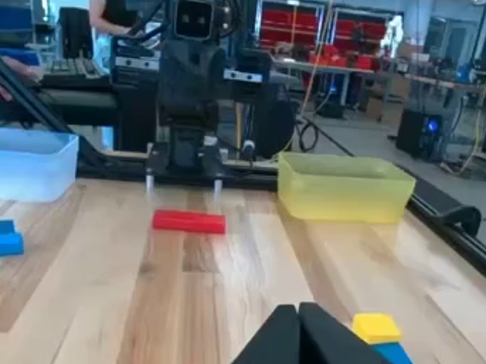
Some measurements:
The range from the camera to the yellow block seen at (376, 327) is 37.4 centimeters.
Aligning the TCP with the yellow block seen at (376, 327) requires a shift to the right.
